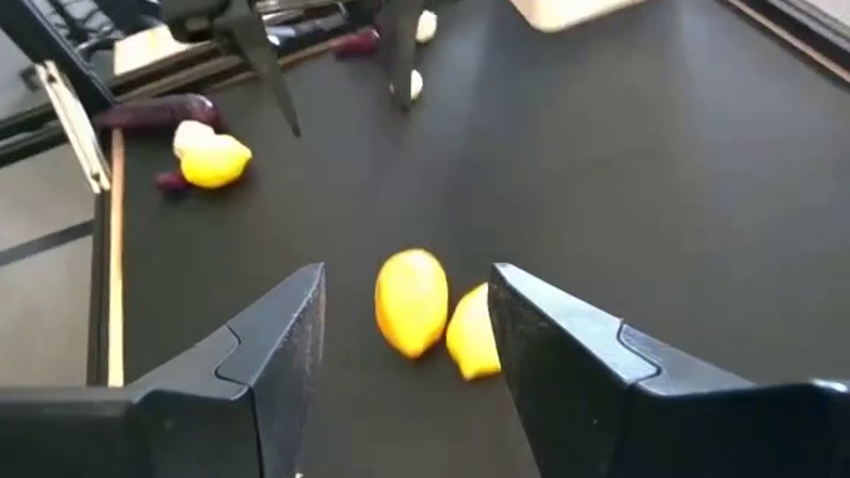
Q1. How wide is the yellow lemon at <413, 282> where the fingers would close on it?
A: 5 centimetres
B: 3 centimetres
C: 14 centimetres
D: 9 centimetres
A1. A: 5 centimetres

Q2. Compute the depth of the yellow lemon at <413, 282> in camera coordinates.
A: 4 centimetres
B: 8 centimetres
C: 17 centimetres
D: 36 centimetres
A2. D: 36 centimetres

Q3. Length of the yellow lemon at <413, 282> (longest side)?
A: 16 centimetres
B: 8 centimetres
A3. B: 8 centimetres

